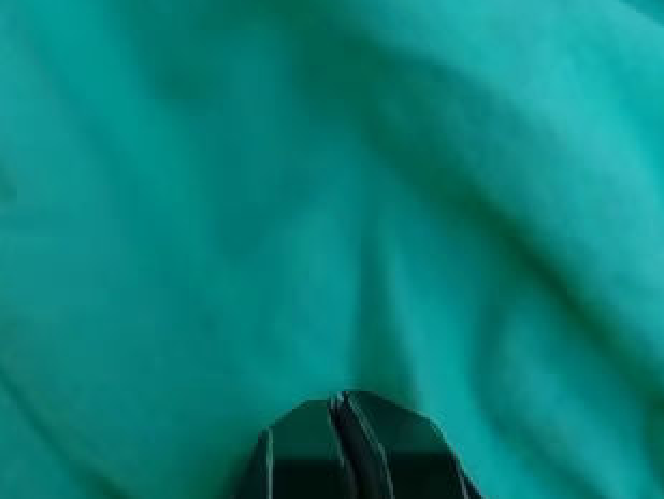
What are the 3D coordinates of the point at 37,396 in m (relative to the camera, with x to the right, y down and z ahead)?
(-0.032, 0.016, 0.090)

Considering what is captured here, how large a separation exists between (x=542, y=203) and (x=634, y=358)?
0.02 metres

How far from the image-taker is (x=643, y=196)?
98 millimetres

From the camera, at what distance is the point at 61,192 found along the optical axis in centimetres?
9.7

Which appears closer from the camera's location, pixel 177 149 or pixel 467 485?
pixel 467 485

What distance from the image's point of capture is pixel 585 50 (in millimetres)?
100

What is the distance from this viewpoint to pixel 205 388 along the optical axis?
0.09m

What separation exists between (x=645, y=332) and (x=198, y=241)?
52 mm

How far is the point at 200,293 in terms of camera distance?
97mm

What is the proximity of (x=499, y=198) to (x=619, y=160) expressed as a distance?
15 millimetres

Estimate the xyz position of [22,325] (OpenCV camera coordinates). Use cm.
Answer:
(-3.4, 0.8, 9.1)

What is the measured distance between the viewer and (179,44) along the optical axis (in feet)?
0.33

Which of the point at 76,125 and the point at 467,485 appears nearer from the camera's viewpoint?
the point at 467,485

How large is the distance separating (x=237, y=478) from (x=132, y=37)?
5.3 centimetres

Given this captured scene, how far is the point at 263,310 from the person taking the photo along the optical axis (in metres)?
0.10

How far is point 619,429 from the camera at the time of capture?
96 mm

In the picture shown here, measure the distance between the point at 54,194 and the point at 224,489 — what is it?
39 millimetres

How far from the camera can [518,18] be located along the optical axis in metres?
0.10

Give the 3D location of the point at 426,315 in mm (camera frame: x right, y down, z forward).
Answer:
(11, 8, 97)
